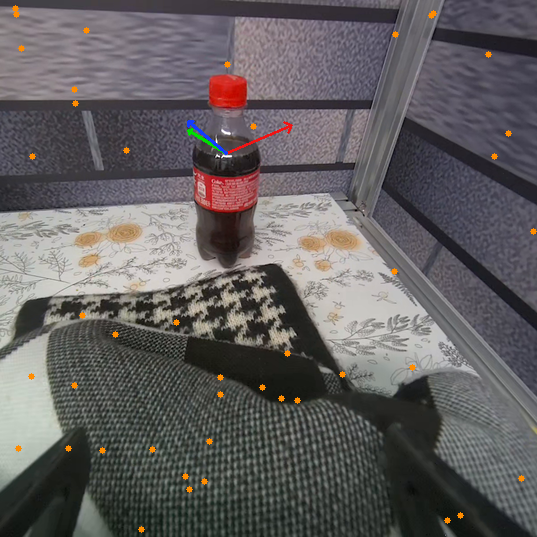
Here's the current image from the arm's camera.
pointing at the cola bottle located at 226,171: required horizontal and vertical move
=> I'd say 0.7 centimetres to the left and 4.3 centimetres up.
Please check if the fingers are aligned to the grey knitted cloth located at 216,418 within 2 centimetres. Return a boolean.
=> True
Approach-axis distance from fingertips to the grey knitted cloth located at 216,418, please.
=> Looks like 1.2 centimetres.
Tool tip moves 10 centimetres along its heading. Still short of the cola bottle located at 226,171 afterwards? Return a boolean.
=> True
